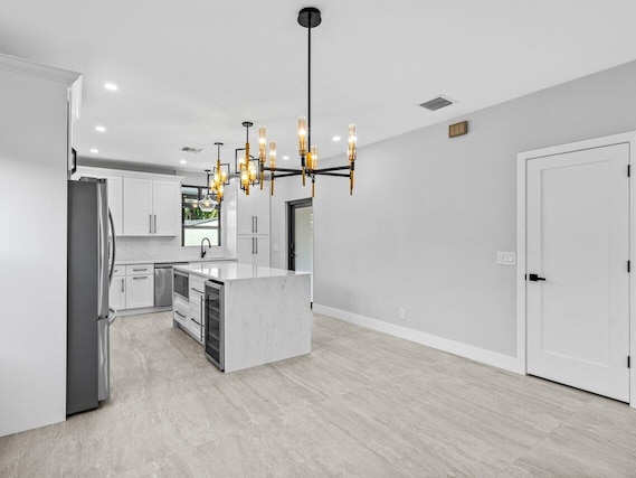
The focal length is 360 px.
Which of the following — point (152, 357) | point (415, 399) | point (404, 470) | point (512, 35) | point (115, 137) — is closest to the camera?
point (404, 470)

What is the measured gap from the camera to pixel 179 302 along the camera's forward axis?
4921 millimetres

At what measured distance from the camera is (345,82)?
3.19 m

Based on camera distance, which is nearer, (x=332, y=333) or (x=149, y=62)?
(x=149, y=62)

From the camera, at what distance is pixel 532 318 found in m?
3.48

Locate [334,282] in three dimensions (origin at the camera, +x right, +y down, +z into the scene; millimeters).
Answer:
(269, 721, 5922)

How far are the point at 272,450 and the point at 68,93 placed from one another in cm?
285

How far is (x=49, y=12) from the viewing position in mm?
2130

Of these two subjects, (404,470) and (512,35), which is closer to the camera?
(404,470)

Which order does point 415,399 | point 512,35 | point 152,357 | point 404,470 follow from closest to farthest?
1. point 404,470
2. point 512,35
3. point 415,399
4. point 152,357

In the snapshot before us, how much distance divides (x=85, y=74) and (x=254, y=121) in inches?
68.2

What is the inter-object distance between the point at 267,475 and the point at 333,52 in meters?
2.82

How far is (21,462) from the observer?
6.61 ft

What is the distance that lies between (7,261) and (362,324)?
13.9ft

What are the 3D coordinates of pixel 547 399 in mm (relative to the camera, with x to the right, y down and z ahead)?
(1877, 1313, 3007)

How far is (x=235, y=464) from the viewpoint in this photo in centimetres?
206

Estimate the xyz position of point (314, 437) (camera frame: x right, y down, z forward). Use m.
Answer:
(-0.03, 1.30, 2.35)

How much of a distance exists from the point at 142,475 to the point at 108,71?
294cm

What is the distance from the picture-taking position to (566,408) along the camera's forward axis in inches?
112

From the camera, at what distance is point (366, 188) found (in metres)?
5.33

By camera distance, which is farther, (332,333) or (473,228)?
(332,333)

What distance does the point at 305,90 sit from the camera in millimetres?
3339

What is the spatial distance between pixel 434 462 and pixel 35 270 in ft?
9.34
